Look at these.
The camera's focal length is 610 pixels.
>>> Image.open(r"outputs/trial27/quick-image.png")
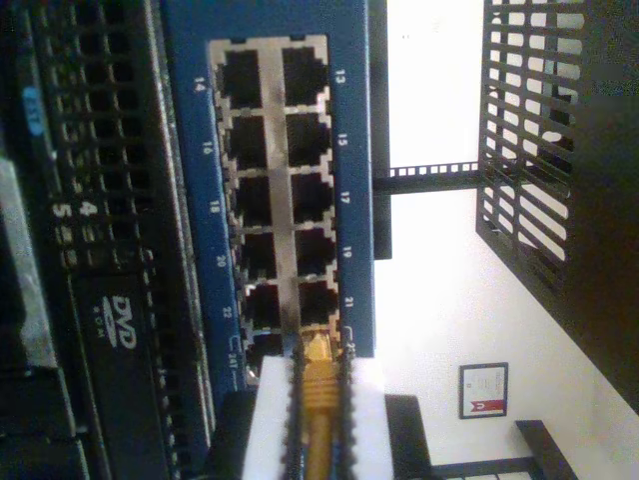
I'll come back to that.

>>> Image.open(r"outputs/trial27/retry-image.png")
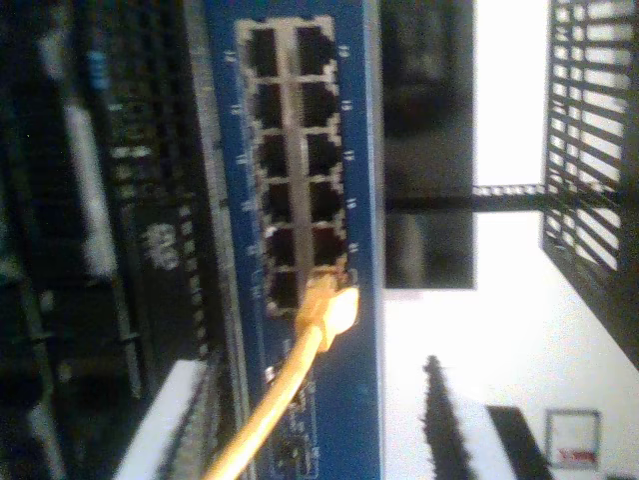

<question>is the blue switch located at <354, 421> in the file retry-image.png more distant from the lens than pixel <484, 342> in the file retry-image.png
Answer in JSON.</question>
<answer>{"estimate": false}</answer>
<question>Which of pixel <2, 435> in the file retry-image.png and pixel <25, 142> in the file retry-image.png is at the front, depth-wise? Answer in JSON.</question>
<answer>{"estimate": "pixel <25, 142> in the file retry-image.png"}</answer>
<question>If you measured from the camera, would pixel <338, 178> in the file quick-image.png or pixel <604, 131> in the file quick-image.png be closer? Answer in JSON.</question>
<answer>{"estimate": "pixel <338, 178> in the file quick-image.png"}</answer>
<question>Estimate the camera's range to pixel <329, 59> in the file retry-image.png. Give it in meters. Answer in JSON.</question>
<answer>{"estimate_m": 0.171}</answer>
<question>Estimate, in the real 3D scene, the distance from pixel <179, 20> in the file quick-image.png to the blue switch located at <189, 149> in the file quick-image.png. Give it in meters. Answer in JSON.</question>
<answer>{"estimate_m": 0.028}</answer>
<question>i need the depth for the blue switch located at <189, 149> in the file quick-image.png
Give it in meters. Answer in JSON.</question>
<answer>{"estimate_m": 0.143}</answer>
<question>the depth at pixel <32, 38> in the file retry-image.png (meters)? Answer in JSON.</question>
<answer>{"estimate_m": 0.161}</answer>
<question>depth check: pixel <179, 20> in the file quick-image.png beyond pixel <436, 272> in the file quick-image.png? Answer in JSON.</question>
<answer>{"estimate": false}</answer>
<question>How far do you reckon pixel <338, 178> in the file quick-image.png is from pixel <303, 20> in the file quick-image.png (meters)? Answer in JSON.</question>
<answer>{"estimate_m": 0.037}</answer>
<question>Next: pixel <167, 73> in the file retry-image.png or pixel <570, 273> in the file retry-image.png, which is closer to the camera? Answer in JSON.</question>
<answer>{"estimate": "pixel <167, 73> in the file retry-image.png"}</answer>
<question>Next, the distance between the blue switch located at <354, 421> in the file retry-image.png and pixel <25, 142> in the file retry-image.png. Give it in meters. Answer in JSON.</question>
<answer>{"estimate_m": 0.133}</answer>
